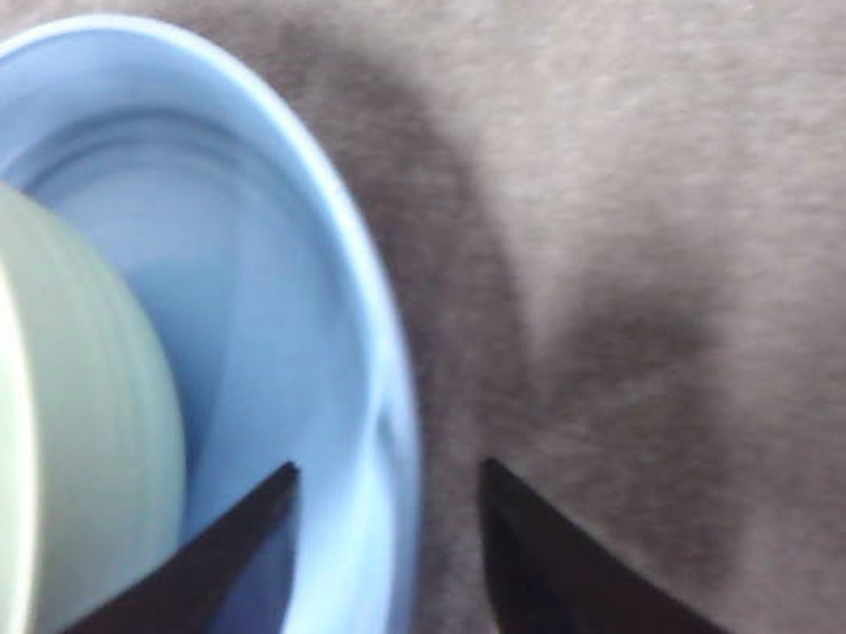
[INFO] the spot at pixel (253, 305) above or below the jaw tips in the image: above
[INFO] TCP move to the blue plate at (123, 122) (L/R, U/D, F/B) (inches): 3 to the left / 2 up / 3 forward
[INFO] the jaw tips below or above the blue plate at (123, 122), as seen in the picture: below
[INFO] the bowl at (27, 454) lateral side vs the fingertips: left
